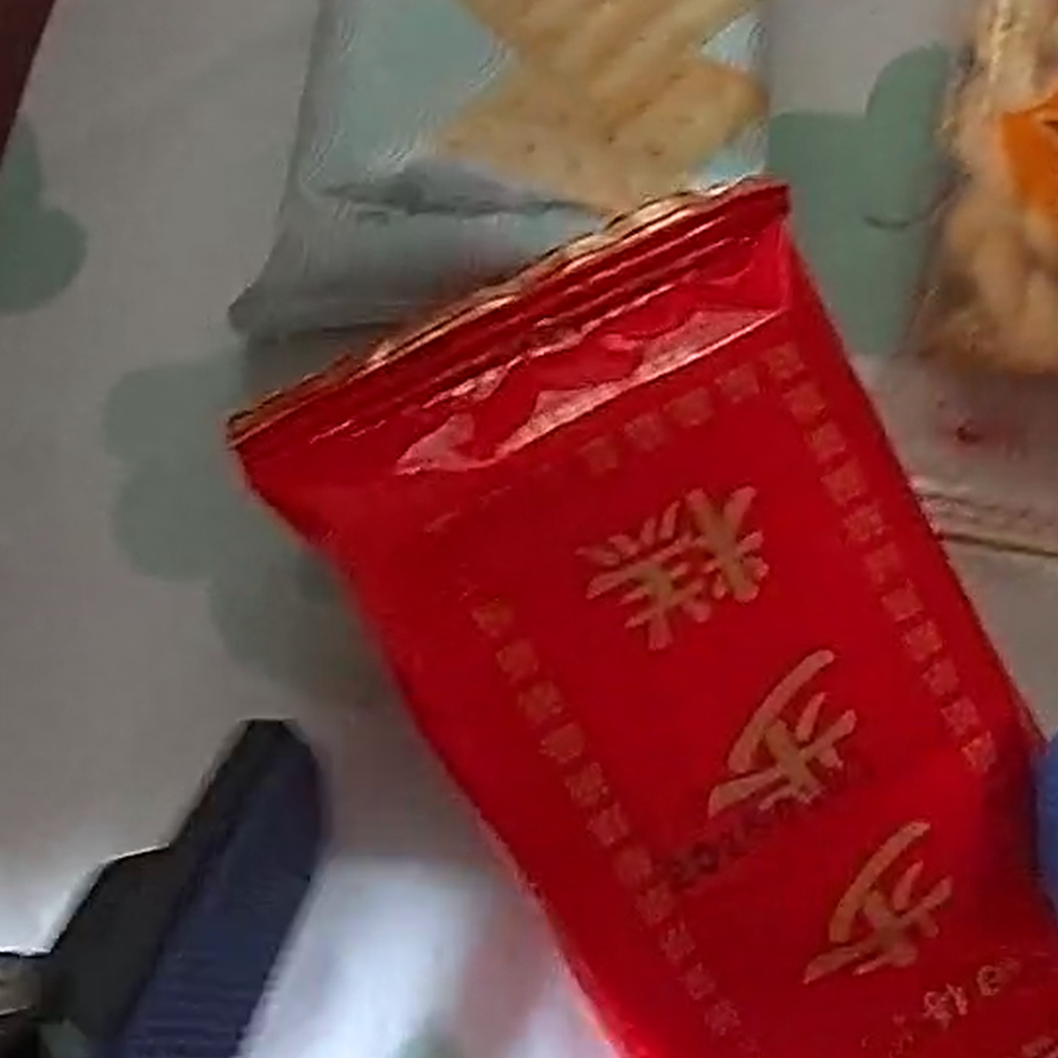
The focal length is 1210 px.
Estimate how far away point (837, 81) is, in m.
0.15
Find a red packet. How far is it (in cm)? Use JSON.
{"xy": [627, 532], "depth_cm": 10.7}
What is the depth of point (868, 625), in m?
0.11
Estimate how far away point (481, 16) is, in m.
0.13
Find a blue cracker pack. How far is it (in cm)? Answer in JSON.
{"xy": [540, 28], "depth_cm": 13.1}
